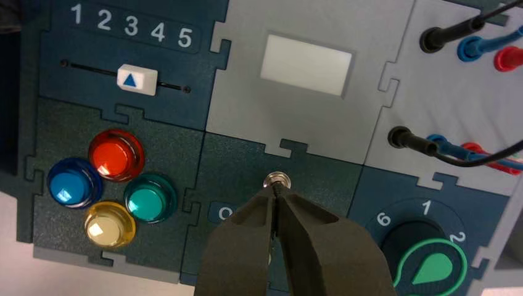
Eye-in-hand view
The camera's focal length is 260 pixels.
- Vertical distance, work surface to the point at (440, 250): 21 mm
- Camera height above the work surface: 157 mm
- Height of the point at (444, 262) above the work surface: 22 mm
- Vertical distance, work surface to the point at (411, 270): 21 mm
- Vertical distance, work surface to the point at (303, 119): 0 mm
